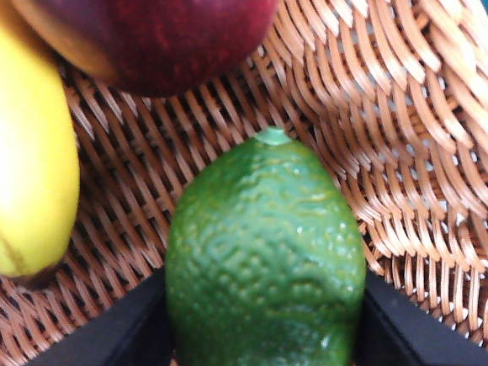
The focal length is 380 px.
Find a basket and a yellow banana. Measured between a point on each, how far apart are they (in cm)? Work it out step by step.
Basket: pixel (425, 139), depth: about 10.4 cm
Yellow banana: pixel (25, 156), depth: about 9.6 cm
Offset in the image plane: about 10.3 cm
Depth offset = 10.4 - 9.6 = 0.8 cm
Distance = sqrt(offset in the image plane^2 + depth offset^2) = sqrt(10.3^2 + 0.8^2) = 10.3 cm
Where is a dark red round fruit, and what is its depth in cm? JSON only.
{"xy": [148, 21], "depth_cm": 7.7}
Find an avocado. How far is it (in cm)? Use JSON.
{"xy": [265, 257], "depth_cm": 7.7}
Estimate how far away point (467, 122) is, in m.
0.093
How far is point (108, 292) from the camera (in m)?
0.145
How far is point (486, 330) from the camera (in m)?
0.117
